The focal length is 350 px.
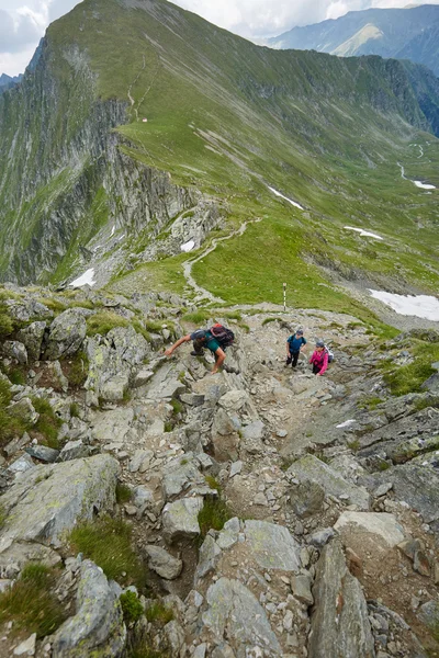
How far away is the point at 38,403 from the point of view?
9.88 meters

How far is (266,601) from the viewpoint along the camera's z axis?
5934 millimetres

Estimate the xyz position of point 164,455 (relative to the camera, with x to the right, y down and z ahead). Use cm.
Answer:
(-157, 359, 984)

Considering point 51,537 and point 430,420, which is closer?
point 51,537

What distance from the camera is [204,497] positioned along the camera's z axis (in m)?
8.10

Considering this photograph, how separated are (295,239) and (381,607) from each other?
2604 inches

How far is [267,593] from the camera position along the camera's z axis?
6035 millimetres

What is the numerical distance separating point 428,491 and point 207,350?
10429mm

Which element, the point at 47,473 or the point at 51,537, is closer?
the point at 51,537

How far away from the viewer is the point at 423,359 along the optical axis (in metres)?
13.5

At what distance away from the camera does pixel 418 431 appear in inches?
377

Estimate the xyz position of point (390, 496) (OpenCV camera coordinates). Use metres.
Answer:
(3.94, 3.86, 8.02)

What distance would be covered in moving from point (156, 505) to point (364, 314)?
129 feet

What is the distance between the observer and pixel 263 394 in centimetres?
1603

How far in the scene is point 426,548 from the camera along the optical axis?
22.1 ft

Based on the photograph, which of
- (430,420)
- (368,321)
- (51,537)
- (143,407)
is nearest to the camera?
(51,537)

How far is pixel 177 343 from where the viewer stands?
49.0 feet

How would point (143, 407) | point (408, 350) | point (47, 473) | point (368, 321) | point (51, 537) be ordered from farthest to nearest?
point (368, 321), point (408, 350), point (143, 407), point (47, 473), point (51, 537)

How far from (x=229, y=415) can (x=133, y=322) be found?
22.8 ft

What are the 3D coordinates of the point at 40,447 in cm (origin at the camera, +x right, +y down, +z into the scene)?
(-448, 297, 868)

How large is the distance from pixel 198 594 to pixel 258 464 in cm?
442

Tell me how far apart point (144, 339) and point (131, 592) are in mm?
11087
